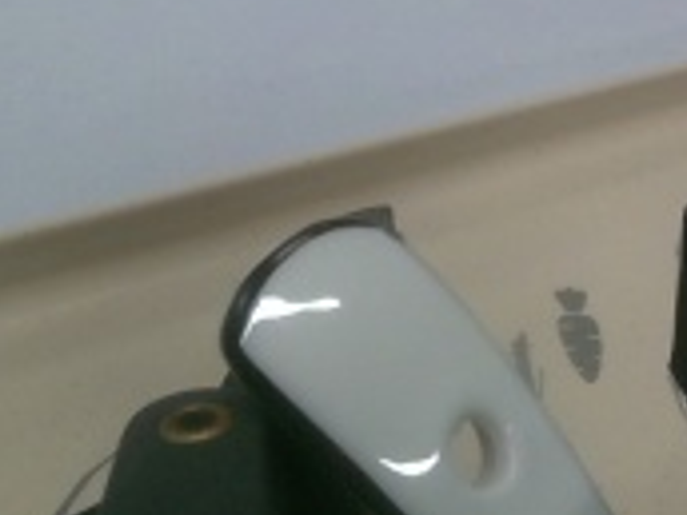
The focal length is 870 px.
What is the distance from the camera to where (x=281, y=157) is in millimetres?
180

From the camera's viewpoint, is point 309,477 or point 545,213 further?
point 545,213

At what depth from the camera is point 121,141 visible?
0.178m

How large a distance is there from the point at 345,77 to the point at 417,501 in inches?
5.44

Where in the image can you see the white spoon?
[469,445]

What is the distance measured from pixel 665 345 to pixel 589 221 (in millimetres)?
30

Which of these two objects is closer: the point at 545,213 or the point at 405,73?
the point at 545,213

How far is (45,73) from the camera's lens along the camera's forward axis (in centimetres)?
18.6

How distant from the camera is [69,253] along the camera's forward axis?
0.499 ft

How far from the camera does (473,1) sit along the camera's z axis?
0.719 feet

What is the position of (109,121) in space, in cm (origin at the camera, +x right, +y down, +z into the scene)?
(-4.6, -2.7, 18.0)

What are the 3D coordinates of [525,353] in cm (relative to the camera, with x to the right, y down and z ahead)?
(3.3, 1.7, 15.5)

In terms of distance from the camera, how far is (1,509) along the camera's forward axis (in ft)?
0.431

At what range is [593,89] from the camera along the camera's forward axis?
18.6cm

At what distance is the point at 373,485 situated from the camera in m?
0.072

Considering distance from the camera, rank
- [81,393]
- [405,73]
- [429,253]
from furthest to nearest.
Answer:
1. [405,73]
2. [429,253]
3. [81,393]

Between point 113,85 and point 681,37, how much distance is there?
14.4 cm
